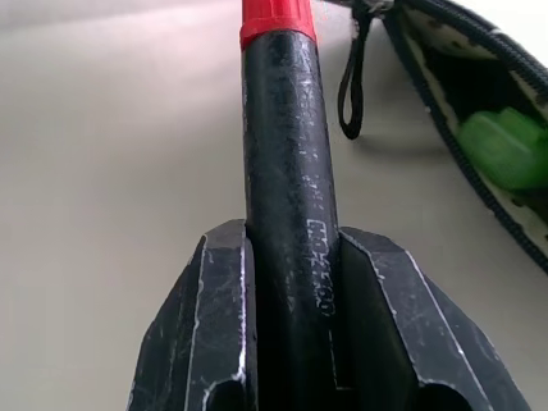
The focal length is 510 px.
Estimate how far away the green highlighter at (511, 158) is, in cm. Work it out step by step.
True size ≈ 2.4 cm
Edges: (491, 180), (544, 126)
Size in the image = √((544 - 491)² + (180 - 126)²) = 76 px
Distance from the camera = focal length × true size / size in the image = 510 × 2.4 / 76 = 16.1 cm
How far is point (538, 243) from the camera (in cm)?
16.2
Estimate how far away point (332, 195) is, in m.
0.094
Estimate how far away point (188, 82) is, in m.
0.258
